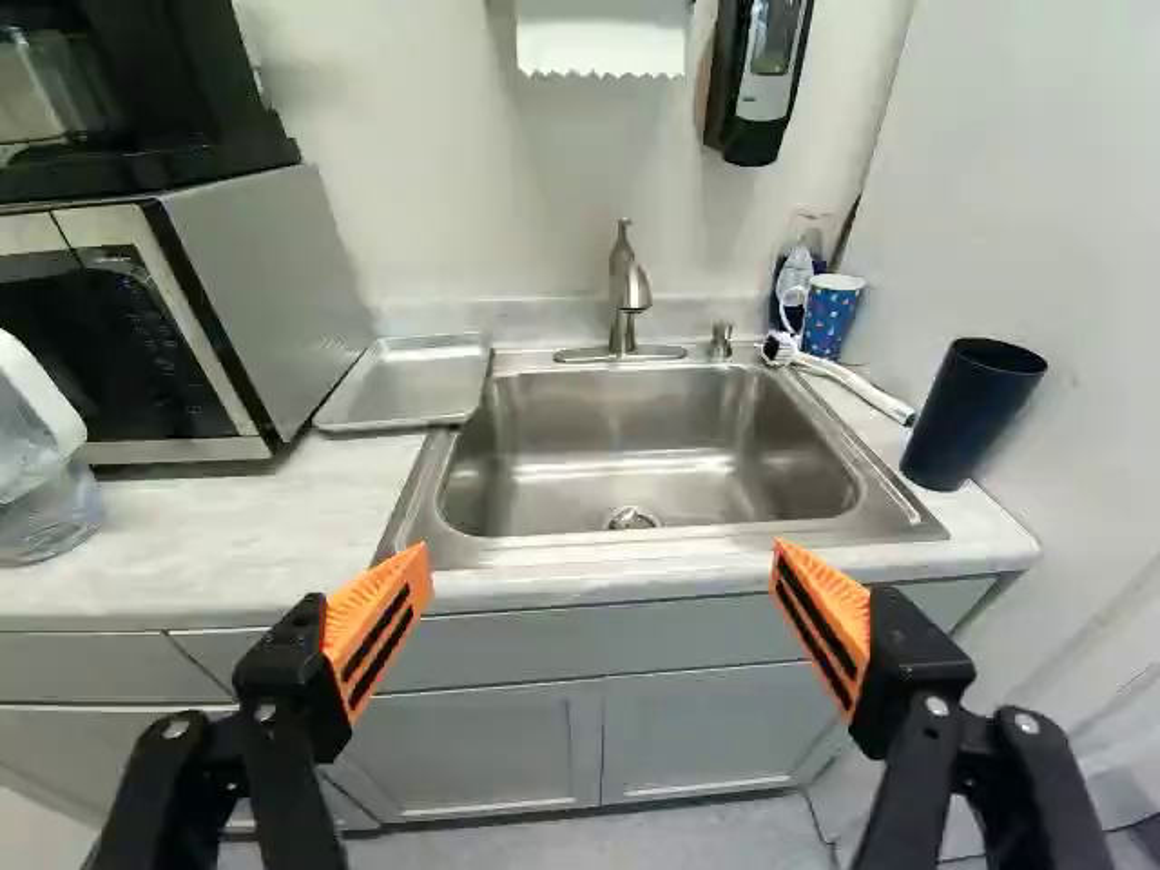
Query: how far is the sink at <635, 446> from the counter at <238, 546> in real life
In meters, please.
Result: 0.633
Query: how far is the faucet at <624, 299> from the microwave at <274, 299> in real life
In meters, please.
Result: 0.453
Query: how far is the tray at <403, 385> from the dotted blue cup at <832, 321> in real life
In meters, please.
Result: 0.748
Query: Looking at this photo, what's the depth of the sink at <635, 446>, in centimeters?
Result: 87.3
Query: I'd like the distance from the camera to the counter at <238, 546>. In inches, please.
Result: 18.4
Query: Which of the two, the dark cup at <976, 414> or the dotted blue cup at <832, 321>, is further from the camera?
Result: dotted blue cup
